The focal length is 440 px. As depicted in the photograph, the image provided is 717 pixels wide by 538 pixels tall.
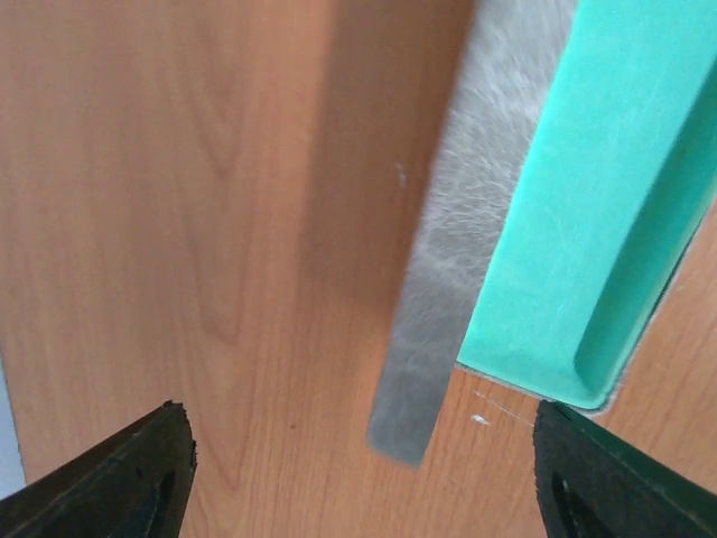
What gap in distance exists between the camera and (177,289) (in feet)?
0.792

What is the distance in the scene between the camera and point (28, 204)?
264mm

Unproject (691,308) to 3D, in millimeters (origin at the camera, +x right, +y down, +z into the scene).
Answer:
(120, 14, 155)

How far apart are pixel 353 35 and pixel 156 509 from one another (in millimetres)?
164

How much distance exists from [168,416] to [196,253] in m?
0.155

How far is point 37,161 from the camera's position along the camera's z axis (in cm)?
25.0

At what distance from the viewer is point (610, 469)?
0.066 m

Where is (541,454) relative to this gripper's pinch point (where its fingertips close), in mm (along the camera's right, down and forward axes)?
(37, 3, -5)

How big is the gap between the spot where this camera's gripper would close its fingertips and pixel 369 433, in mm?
27

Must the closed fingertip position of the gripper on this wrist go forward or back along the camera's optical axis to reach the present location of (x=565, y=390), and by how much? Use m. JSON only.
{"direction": "forward", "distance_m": 0.072}

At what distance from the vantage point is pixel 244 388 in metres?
0.247

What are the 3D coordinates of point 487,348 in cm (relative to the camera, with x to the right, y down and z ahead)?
(5.4, 3.2, 17.9)

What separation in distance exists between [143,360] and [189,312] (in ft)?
0.191

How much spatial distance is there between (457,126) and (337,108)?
0.339ft

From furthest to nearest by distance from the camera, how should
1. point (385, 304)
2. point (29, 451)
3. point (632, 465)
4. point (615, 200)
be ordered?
point (29, 451), point (385, 304), point (615, 200), point (632, 465)

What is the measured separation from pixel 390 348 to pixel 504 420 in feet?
0.377

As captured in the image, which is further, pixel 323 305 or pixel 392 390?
pixel 323 305

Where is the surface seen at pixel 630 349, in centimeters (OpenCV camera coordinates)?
(9.5, 2.7, 15.0)

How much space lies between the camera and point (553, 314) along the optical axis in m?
0.170

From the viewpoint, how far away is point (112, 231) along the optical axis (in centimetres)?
24.5

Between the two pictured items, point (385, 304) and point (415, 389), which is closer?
point (415, 389)

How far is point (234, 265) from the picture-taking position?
0.727ft

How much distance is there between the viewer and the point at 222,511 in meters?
0.292

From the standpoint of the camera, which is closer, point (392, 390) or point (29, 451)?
point (392, 390)

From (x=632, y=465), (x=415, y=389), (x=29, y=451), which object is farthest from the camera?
(x=29, y=451)

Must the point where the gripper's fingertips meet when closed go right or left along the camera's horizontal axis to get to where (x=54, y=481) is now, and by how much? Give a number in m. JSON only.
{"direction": "left", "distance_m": 0.045}

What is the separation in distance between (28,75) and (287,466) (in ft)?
0.846
